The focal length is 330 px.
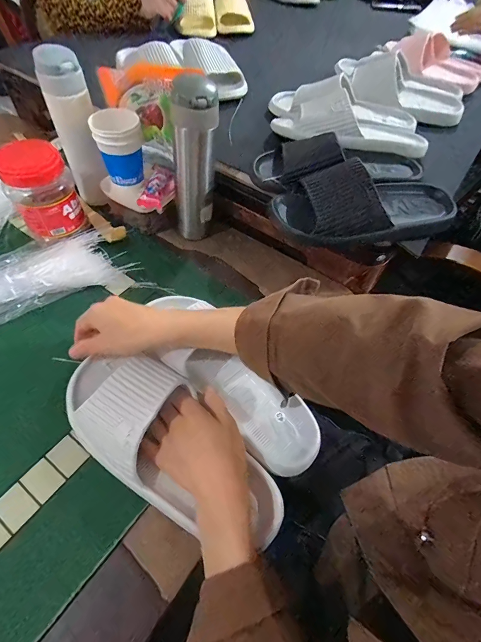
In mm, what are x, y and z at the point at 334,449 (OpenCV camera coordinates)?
(140, 192, 492)

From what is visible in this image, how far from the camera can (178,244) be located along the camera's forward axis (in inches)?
22.99

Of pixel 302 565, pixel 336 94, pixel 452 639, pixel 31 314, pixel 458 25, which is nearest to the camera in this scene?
pixel 452 639

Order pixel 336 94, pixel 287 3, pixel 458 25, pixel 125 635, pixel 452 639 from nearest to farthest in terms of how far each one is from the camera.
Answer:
pixel 452 639
pixel 125 635
pixel 336 94
pixel 458 25
pixel 287 3

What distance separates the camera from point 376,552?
268 mm

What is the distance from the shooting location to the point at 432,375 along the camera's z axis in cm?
22.6

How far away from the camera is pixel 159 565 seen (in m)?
0.318

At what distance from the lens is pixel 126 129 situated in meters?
0.499

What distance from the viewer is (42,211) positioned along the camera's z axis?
498mm

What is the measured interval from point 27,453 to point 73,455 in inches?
3.68

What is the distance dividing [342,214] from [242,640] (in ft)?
1.452

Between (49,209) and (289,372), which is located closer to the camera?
(289,372)

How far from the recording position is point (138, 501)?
1.123 ft

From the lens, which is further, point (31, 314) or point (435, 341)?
point (31, 314)

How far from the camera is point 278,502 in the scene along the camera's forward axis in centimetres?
33.4

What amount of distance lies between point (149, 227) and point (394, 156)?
16.90 inches

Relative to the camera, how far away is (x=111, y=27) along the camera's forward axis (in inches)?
34.65

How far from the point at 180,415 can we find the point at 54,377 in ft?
0.738

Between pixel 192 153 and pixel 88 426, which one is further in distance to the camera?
pixel 192 153

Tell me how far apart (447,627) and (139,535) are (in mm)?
260

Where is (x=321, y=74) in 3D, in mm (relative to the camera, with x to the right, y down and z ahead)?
(294, -901, 1205)

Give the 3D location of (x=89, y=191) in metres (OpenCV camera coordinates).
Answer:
(-0.271, -0.233, 0.593)

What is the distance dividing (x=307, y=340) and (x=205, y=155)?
0.358 m
